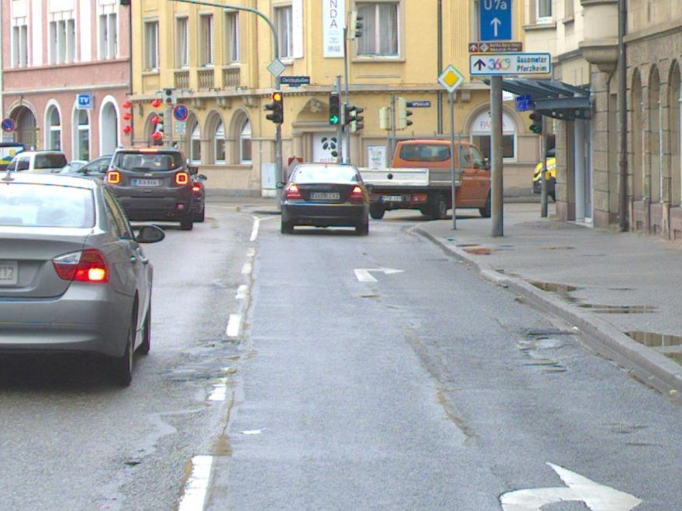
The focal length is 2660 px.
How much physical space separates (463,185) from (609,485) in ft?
170

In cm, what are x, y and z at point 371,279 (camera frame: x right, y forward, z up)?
(36, 3127, -29)

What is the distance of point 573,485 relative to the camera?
1273 cm

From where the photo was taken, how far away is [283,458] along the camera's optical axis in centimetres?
1356

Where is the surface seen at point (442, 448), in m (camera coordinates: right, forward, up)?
(0.55, 14.19, -1.02)

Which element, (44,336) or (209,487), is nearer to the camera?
(209,487)

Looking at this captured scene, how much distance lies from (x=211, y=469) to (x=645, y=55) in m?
35.6

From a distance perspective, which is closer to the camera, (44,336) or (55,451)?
(55,451)

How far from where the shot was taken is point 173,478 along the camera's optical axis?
509 inches

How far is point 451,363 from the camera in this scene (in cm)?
2008

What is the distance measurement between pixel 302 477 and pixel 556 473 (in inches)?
49.8

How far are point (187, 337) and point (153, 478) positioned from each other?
29.0 ft

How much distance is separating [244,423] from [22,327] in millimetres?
2040

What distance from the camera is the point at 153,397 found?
16.6 meters

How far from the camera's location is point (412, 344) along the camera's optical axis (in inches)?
841

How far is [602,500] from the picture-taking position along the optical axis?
12.1m

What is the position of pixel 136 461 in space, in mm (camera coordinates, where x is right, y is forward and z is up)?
(-1021, 13399, -1021)

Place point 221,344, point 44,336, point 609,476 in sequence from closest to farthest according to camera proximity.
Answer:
point 609,476
point 44,336
point 221,344

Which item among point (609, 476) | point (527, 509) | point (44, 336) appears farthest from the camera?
point (44, 336)

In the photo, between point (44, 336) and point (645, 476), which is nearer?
point (645, 476)

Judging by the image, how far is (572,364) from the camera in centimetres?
2084

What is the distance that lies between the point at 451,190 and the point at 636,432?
48083 mm

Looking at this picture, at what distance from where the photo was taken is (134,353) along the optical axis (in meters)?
16.9
